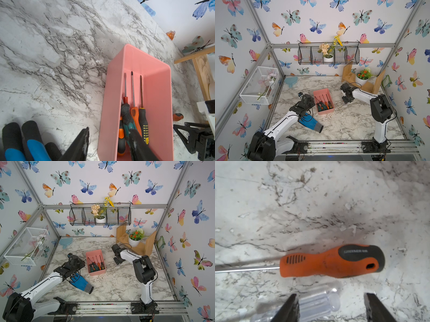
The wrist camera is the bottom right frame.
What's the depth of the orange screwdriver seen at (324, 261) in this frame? Approx. 3.9 inches
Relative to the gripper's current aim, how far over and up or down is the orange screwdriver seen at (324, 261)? 0.2 inches to the left; 0.9 inches up
